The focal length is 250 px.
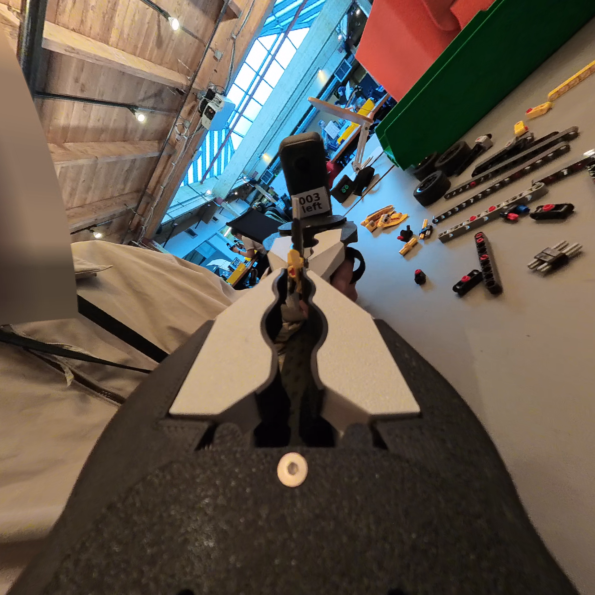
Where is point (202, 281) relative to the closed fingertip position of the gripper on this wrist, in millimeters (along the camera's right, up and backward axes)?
(-157, 11, -264)

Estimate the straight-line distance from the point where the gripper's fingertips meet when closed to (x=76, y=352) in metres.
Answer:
0.25

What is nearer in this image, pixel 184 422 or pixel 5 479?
pixel 184 422

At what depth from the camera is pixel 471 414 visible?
0.06m

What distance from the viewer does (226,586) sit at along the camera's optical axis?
0.121ft

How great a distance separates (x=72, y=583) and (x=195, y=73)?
5709mm

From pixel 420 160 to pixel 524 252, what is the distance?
33.8 centimetres

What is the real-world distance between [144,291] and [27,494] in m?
0.22

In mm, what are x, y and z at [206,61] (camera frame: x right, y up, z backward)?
(-1456, 3795, -4009)

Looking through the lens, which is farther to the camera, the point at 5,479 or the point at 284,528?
the point at 5,479

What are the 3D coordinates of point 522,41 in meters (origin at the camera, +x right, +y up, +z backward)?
(0.309, 0.352, -0.343)

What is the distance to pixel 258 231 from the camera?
4.376 ft

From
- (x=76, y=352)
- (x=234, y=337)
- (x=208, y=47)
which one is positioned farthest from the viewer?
(x=208, y=47)

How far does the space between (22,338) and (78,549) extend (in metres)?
0.28

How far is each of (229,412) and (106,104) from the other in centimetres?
478.8

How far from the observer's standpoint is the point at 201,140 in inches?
186.73

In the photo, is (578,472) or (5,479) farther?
(5,479)

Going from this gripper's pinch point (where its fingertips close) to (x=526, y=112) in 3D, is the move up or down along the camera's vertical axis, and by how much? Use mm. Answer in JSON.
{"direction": "up", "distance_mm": 198}

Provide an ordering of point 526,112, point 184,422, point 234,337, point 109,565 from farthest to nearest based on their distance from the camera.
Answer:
point 526,112, point 234,337, point 184,422, point 109,565

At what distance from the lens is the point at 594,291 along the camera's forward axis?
0.436 feet

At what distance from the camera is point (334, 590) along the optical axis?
3.7 centimetres

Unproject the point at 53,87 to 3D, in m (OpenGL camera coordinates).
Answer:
(-2.602, 2.239, -2.658)

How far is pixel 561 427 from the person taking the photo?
0.360 ft

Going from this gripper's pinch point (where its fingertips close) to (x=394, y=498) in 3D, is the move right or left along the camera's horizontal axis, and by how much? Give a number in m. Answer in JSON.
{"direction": "right", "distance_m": 0.019}

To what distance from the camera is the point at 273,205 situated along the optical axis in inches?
172.39

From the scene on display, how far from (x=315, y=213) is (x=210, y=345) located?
24.2cm

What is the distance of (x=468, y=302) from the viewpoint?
0.627 feet
